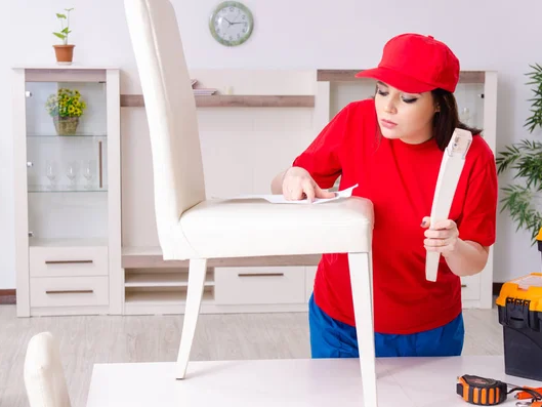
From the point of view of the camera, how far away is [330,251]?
4.69 feet

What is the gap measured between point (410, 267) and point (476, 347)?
96.2 inches

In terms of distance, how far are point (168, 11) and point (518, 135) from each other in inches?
163

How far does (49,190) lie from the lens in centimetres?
481

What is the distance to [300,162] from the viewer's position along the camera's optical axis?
6.56 ft

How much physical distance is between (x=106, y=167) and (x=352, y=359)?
3248 millimetres

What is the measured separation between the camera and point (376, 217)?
1.85 metres

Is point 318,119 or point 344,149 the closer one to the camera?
point 344,149

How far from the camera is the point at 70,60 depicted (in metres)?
4.75

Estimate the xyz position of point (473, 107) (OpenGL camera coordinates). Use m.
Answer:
(1.26, 0.60, -5.02)

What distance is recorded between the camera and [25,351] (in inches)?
157

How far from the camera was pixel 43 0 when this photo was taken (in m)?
4.92

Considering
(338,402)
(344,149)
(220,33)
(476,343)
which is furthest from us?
(220,33)

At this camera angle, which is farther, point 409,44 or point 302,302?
point 302,302

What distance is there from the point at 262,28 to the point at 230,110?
0.56m

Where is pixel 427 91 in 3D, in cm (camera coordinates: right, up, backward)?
(33, 23, -169)

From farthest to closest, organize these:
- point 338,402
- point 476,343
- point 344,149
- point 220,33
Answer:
point 220,33
point 476,343
point 344,149
point 338,402

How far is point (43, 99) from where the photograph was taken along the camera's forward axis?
471 cm

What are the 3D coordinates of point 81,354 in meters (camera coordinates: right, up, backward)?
(-0.93, -0.74, -3.97)

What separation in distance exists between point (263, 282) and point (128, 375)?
316cm

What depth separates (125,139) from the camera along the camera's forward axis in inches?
196

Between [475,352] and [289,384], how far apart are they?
2.61 metres
